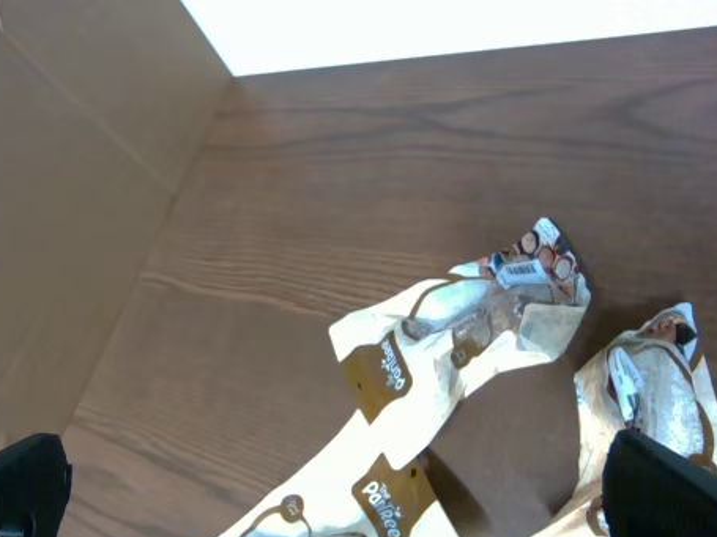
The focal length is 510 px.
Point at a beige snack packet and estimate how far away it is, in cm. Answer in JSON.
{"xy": [479, 323], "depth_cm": 41.5}
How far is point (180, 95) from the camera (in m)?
0.709
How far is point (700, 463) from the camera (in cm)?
34.0
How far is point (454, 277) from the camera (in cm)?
47.3
